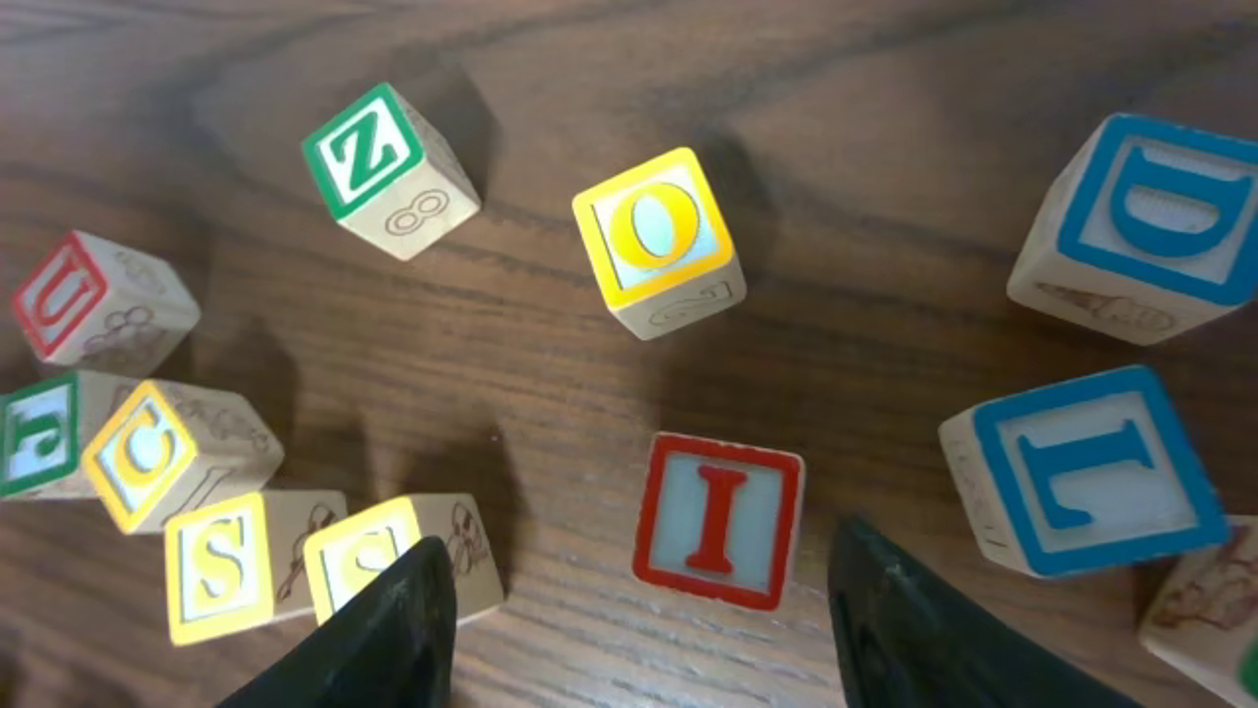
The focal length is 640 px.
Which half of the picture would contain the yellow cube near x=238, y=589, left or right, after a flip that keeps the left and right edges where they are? left
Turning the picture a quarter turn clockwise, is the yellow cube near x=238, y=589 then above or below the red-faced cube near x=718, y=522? above
